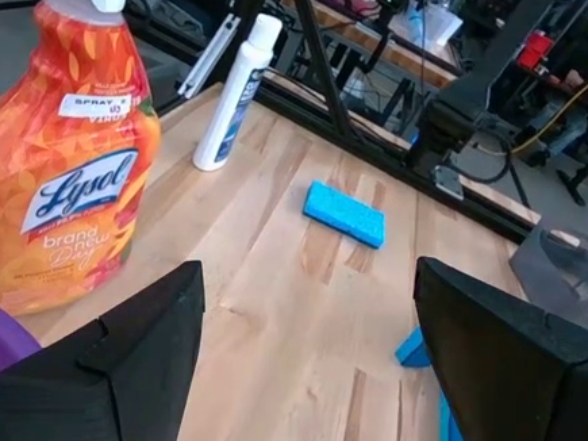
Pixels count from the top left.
[request] If the white bottle at (256, 49) rolls and bumps the orange spray bottle at (42, 164), does the orange spray bottle at (42, 164) get pushed right or left as the camera sees it?
[reply] left
[request] In a horizontally flipped copy of this image, which side of the blue sponge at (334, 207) would the orange spray bottle at (42, 164) be on, right or left?
[reply] right
[request] If this picture were rotated 90 degrees counterclockwise, which of the white bottle at (256, 49) or the blue sponge would be further left?
[reply] the white bottle
